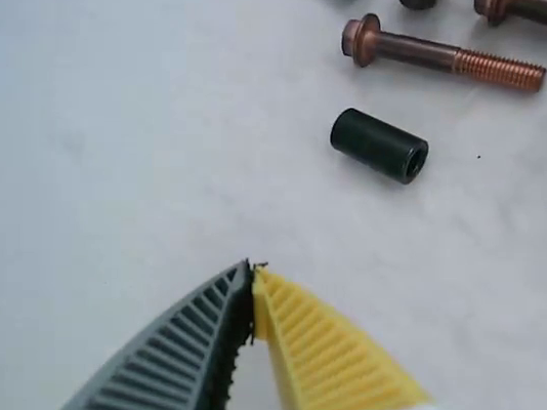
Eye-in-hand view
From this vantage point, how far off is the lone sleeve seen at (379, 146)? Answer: 0.176 m.
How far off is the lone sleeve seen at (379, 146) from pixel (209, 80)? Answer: 0.127 m.
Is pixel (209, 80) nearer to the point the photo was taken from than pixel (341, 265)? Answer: Nope.
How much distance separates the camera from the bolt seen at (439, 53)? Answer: 0.176 m.
